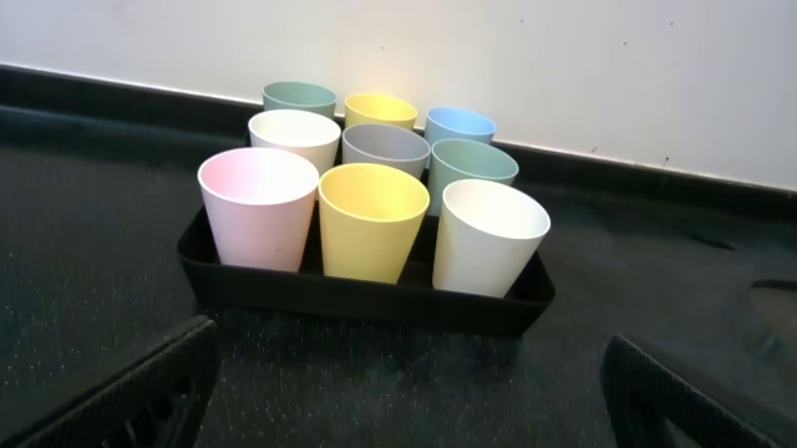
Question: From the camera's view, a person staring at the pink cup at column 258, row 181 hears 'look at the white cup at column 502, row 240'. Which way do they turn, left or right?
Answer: right

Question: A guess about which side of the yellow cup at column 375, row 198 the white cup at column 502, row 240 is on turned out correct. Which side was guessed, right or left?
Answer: right

